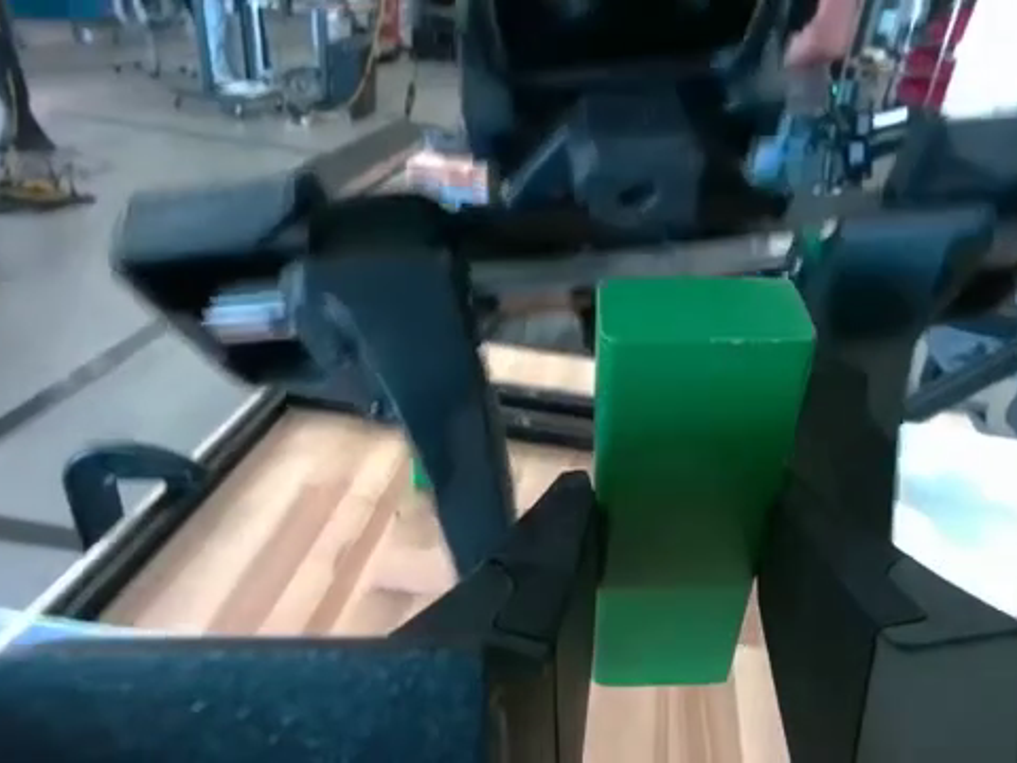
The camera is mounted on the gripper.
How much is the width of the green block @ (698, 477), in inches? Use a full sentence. The width across the green block @ (698, 477) works out to 1.0 in.
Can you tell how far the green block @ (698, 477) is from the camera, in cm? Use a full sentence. In this image, the depth of the green block @ (698, 477) is roughly 9.1 cm.
